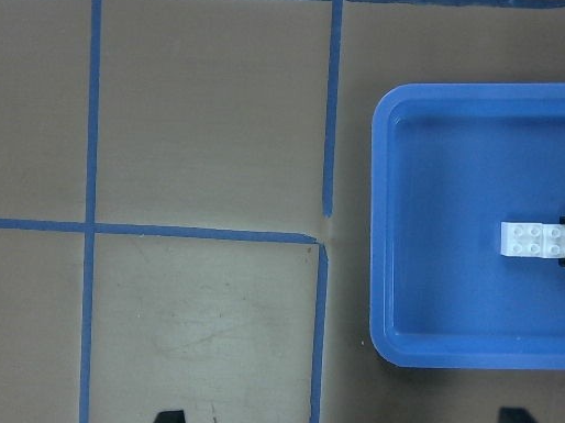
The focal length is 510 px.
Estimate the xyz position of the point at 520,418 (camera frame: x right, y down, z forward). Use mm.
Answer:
(63, 55, 131)

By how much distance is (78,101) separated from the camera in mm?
532

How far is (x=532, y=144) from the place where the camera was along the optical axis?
489 millimetres

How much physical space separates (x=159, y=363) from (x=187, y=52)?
31.8 cm

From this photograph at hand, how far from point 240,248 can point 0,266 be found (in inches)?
9.95

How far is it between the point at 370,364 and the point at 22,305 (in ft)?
1.204

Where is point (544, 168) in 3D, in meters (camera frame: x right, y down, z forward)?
(0.256, -0.042, 0.489)

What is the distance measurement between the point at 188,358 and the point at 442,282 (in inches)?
10.65

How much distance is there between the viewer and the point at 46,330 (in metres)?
0.540

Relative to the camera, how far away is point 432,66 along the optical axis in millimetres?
499

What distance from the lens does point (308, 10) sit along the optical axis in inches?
20.03

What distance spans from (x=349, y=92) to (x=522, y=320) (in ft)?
0.934

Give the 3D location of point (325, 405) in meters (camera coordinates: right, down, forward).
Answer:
(0.044, 0.200, 0.514)

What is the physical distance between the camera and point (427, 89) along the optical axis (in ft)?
1.527

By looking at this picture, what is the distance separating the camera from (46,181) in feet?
1.761

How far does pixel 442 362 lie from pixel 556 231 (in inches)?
6.44

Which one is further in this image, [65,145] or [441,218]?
[65,145]

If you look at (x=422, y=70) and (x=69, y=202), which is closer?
(x=422, y=70)

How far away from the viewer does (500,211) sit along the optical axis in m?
0.494

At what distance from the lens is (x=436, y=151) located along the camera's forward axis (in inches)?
19.60
